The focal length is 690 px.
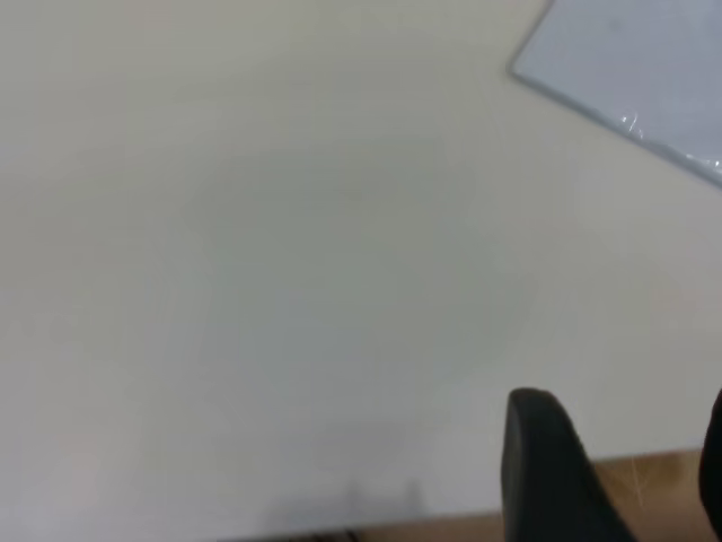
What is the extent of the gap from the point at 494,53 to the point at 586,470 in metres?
0.509

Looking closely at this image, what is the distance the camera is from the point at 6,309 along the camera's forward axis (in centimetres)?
50.8

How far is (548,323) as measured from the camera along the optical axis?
492 millimetres

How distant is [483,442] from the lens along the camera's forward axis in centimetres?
47.0

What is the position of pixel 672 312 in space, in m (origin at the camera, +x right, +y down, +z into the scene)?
(0.214, 0.023, 0.490)

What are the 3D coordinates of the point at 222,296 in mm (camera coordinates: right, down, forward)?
(-107, 13, 506)

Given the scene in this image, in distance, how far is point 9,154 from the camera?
0.545m

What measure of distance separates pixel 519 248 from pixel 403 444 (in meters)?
0.165

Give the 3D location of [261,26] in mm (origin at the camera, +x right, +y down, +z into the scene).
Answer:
(-88, -208, 572)

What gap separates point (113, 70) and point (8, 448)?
0.301 meters

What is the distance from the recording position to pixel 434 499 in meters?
0.461

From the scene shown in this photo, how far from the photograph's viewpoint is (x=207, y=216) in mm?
525

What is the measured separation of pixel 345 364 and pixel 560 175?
215mm

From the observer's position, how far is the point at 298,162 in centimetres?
53.6

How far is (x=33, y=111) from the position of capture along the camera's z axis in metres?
0.556

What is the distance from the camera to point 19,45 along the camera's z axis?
0.575m

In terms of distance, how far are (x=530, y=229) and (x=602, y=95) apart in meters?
0.123

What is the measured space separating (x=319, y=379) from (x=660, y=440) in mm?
233
